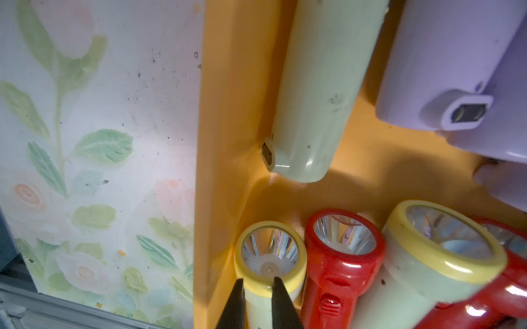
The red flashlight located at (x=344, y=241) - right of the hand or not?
yes
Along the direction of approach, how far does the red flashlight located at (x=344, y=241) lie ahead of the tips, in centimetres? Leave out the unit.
2.2
